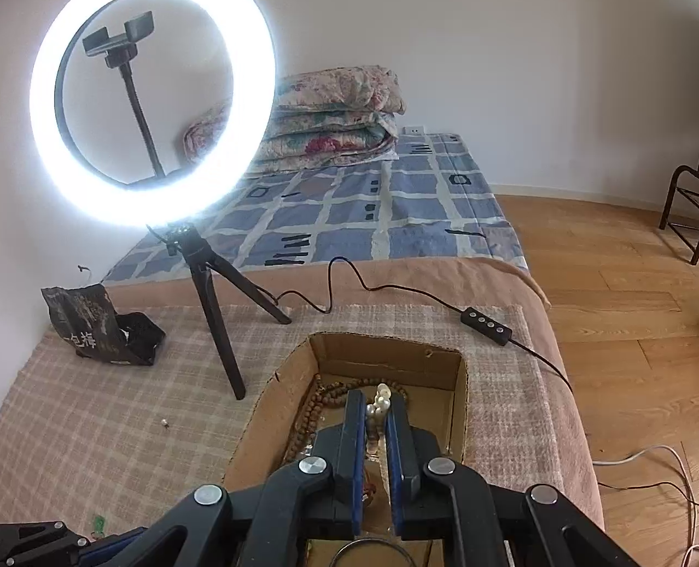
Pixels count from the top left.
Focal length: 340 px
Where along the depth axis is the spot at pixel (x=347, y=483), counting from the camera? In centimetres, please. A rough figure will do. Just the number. 7
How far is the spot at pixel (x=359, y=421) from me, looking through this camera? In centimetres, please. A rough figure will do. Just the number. 10
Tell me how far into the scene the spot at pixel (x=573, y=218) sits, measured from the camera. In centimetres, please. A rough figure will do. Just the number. 125
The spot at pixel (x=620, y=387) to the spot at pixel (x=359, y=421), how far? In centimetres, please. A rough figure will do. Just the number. 84
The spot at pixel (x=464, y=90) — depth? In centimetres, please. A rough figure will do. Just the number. 124
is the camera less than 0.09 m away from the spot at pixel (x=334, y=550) No.
